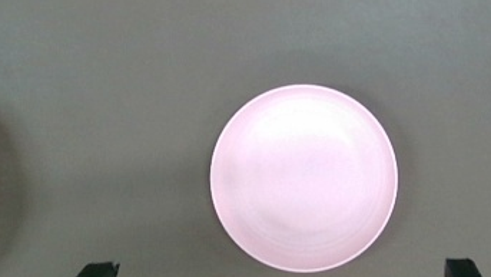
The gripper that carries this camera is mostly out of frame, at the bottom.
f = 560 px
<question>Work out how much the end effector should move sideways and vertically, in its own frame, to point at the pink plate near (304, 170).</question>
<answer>0.001m to the left, then 0.100m down</answer>
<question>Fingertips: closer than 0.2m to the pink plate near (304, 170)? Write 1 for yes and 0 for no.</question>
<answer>0</answer>
